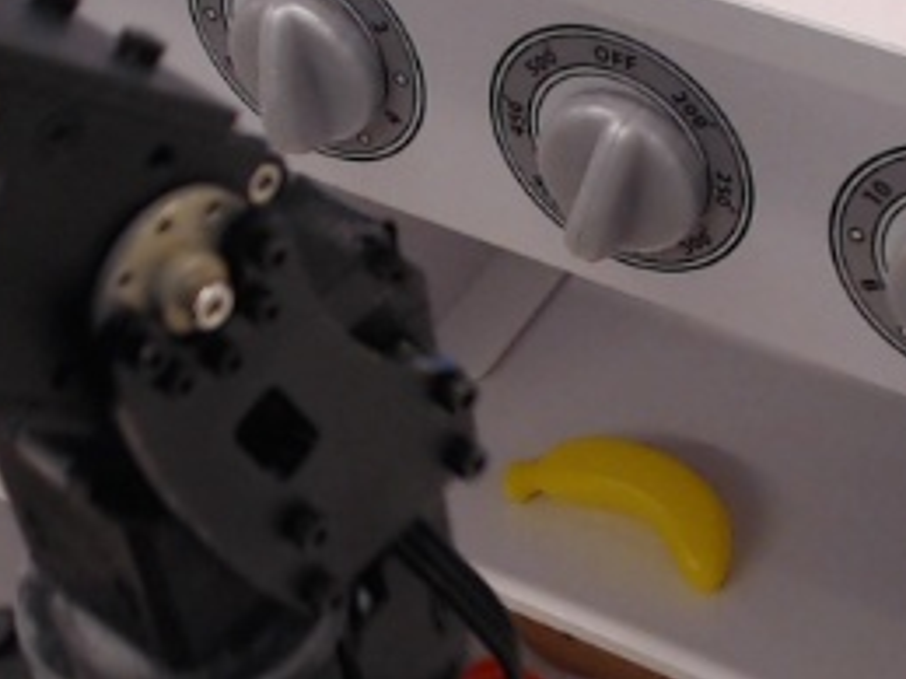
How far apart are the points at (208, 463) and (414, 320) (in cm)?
3.8
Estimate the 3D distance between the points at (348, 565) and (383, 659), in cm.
4.0
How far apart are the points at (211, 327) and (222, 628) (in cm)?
5.2
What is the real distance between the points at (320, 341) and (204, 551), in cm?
3.1
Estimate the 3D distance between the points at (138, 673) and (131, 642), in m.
0.004
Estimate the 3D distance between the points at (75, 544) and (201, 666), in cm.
2.0
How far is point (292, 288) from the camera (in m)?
0.207
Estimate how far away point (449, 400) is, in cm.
23.9
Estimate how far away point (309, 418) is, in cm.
22.2
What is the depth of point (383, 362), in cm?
22.6
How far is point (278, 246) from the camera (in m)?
0.203
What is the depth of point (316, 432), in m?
0.223
